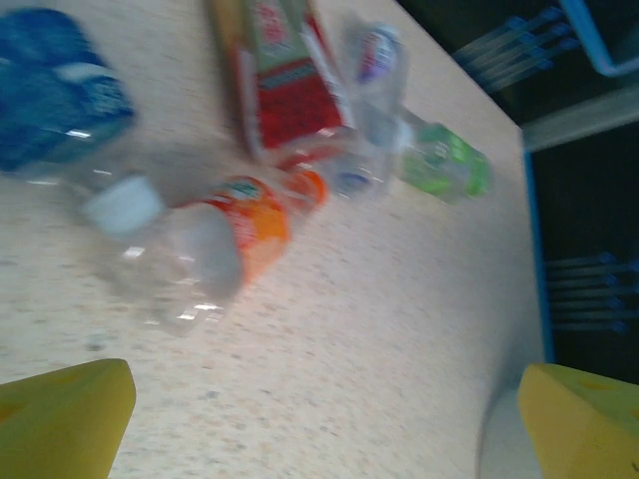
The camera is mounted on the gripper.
Q1. In this picture, how far from the camera is the spot at pixel (215,383)? [m] Round it. Tell me briefly.
A1. The spot at pixel (215,383) has a depth from the camera of 0.23 metres.

Q2. How far is the spot at pixel (60,302) from where the picture was taken? [m] Round it. Tell me briefly.
A2. From where the picture was taken, the spot at pixel (60,302) is about 0.19 metres away.

Q3. Length of the straight line joining the spot at pixel (590,355) and the spot at pixel (215,383)? [m] Round it. Tell me briefly.
A3. distance from the spot at pixel (590,355) to the spot at pixel (215,383) is roughly 0.64 metres

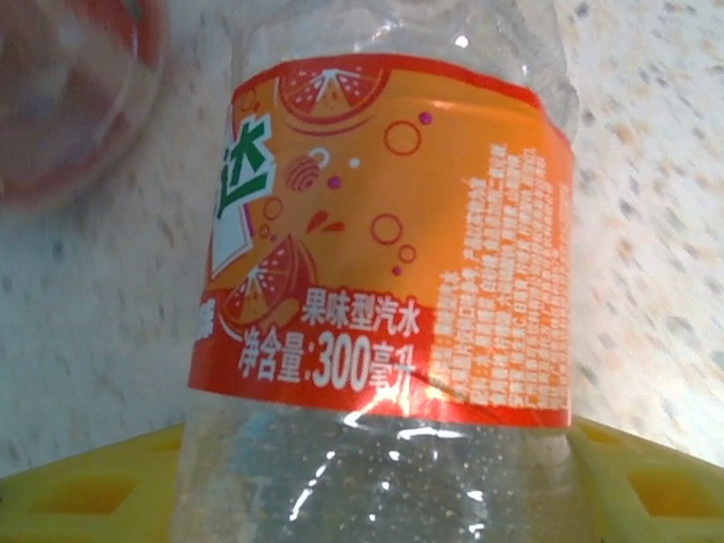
Q4. In this picture, how far from the camera is the spot at pixel (262,219)? [m] Round it. Tell me briefly.
A4. The spot at pixel (262,219) has a depth from the camera of 0.06 metres.

Q5. How far is the spot at pixel (154,312) from where the picture was taken? [m] Round it. Tell me briefly.
A5. From where the picture was taken, the spot at pixel (154,312) is about 0.12 metres away.

Q6. Length of the straight line joining the spot at pixel (109,49) and the spot at pixel (577,453)? [m] Round it. Tell me briefly.
A6. distance from the spot at pixel (109,49) to the spot at pixel (577,453) is roughly 0.14 metres

